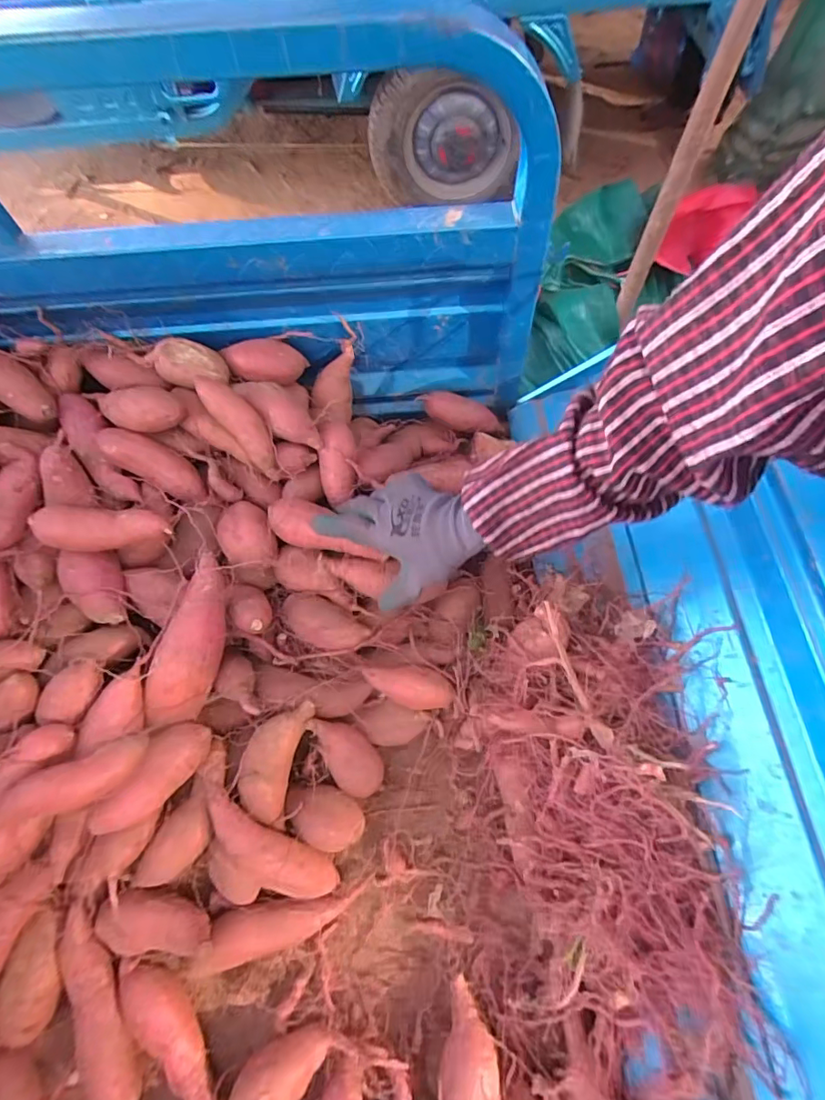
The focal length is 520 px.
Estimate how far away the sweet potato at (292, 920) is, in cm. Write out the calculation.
Edge pixels: (189, 977), (373, 876)
Real span ≈ 18.8 cm
Span in the image = √((373 − 189)² + (977 − 876)²) = 210 px
Distance = focal length × real span ÷ span in the image = 520 × 18.8 ÷ 210 = 46.6 cm
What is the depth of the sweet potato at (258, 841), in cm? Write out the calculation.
Edge pixels: (205, 798), (337, 887)
Real span ≈ 14.3 cm
Span in the image = √((337 − 205)² + (887 − 798)²) = 159 px
Distance = focal length × real span ÷ span in the image = 520 × 14.3 ÷ 159 = 46.8 cm
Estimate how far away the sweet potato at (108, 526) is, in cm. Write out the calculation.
Edge pixels: (29, 528), (172, 532)
Real span ≈ 14.0 cm
Span in the image = √((172 − 29)² + (532 − 528)²) = 143 px
Distance = focal length × real span ÷ span in the image = 520 × 14.0 ÷ 143 = 50.9 cm
